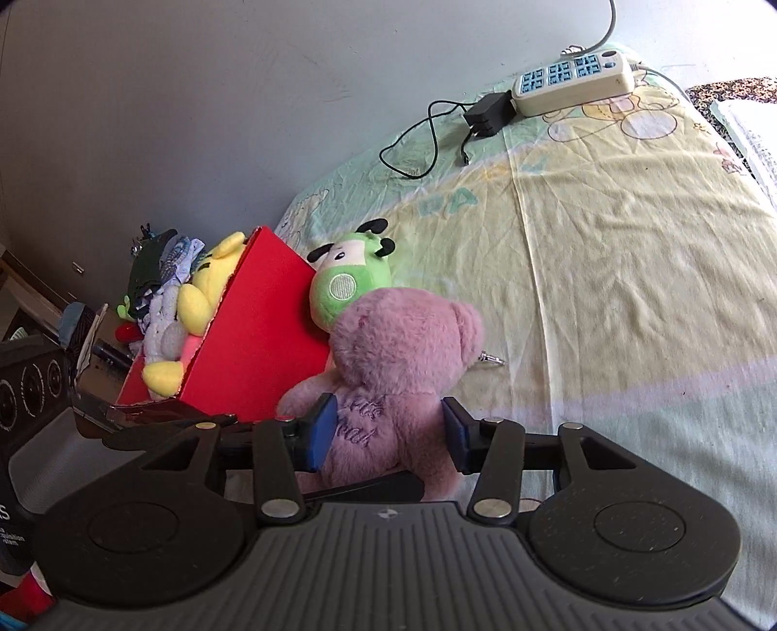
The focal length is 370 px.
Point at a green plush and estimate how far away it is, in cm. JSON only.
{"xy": [354, 268], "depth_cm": 31.5}
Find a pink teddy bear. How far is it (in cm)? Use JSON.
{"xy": [403, 347], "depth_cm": 13.7}
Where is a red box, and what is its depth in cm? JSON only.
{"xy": [262, 342], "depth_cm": 31.1}
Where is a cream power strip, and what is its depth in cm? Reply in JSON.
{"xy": [589, 77], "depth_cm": 31.6}
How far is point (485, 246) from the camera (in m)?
0.322
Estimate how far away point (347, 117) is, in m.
0.646
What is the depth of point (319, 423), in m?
0.112
